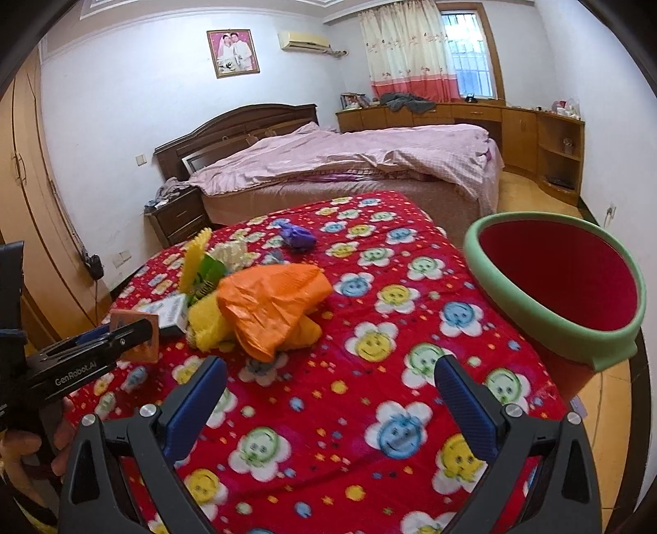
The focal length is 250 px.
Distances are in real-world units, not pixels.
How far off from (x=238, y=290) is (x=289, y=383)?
80mm

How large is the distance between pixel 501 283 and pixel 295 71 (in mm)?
3533

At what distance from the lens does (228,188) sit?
4.898ft

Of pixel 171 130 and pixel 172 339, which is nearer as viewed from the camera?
pixel 172 339

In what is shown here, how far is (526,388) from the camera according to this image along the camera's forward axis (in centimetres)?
11.7

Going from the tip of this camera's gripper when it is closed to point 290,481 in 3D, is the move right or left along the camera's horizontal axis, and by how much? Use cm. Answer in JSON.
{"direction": "left", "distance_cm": 2.3}

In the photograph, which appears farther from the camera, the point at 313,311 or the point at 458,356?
the point at 313,311

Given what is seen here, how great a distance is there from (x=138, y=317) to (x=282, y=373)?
14.0cm

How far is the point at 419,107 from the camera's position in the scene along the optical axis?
239.7 cm

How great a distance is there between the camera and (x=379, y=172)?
88.0cm

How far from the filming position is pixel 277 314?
0.18 meters

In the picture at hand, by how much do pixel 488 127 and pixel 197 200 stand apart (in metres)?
3.09

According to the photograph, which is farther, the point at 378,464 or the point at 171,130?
the point at 171,130

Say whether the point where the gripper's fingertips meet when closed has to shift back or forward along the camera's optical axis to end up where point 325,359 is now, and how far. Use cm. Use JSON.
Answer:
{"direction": "forward", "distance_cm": 5.4}

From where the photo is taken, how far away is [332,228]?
36.1cm

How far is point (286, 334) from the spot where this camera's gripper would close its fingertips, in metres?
0.05

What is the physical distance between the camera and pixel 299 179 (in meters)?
1.13

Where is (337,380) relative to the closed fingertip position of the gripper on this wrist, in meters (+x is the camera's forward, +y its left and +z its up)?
(0.036, -0.005, -0.029)

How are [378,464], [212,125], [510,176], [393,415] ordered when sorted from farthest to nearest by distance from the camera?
[510,176]
[212,125]
[393,415]
[378,464]

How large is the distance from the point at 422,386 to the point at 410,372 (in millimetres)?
14

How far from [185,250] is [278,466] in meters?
0.46

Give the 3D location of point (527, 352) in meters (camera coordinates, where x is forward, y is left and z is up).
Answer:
(0.137, -0.145, -0.048)

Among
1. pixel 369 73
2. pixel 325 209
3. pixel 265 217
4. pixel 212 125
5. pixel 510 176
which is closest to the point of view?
pixel 325 209

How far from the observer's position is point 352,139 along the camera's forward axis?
1.75 meters

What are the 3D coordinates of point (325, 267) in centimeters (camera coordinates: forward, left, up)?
(28.1, 0.4, 2.1)

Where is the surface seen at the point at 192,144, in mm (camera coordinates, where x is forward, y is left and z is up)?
(1763, 1231, 1271)

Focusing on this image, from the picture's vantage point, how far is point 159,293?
13.11 inches
